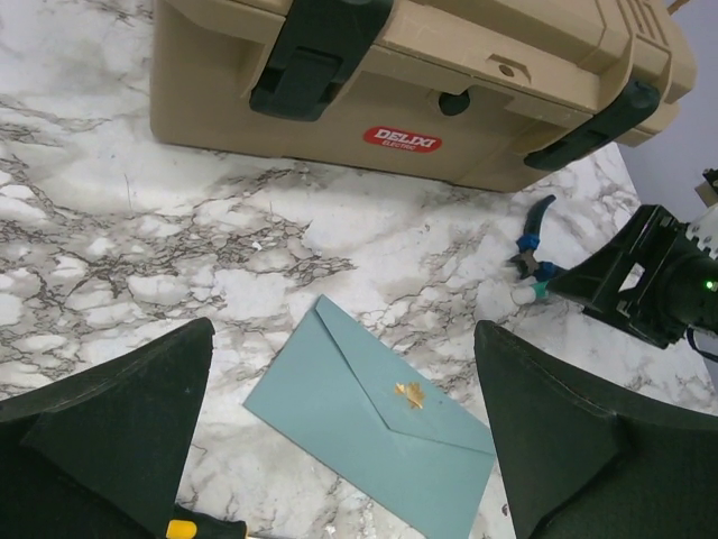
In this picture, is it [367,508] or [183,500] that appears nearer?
[183,500]

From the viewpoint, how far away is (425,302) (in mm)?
427

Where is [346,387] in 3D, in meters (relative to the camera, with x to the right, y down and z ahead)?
(-0.014, 0.092, 0.358)

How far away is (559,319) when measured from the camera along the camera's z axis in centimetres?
51.5

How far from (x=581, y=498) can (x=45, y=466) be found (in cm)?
9.1

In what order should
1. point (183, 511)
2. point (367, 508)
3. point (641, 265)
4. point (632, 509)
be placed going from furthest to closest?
point (641, 265) → point (367, 508) → point (183, 511) → point (632, 509)

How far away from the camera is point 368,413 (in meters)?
0.360

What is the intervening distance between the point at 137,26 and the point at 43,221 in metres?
0.198

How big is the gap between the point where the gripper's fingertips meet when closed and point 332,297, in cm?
23.3

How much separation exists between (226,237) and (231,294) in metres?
0.048

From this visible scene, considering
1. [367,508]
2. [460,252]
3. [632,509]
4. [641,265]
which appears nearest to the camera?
[632,509]

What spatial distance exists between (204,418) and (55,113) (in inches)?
9.75

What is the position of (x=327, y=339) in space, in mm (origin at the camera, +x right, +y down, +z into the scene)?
(-30, 53, 364)

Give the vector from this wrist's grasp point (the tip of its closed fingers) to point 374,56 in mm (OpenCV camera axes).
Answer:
(13, -145, 104)

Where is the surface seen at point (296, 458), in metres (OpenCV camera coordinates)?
(-0.049, 0.135, 0.323)

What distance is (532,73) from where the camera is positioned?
303 millimetres

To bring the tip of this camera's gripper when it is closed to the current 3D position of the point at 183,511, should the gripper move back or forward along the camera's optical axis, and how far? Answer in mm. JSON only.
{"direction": "forward", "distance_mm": 117}

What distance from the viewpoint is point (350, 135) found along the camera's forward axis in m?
0.372

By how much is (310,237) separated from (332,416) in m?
0.152

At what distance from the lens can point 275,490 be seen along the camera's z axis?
30.8 cm

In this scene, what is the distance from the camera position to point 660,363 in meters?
0.587

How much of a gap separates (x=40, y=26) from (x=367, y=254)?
31.6cm

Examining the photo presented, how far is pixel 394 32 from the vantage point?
0.806ft

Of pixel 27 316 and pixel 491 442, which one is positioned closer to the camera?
pixel 27 316

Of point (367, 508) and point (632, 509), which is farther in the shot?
point (367, 508)

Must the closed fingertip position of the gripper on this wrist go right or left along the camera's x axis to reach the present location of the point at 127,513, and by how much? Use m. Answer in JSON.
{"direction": "left", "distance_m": 0.045}

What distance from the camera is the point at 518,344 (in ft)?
0.386
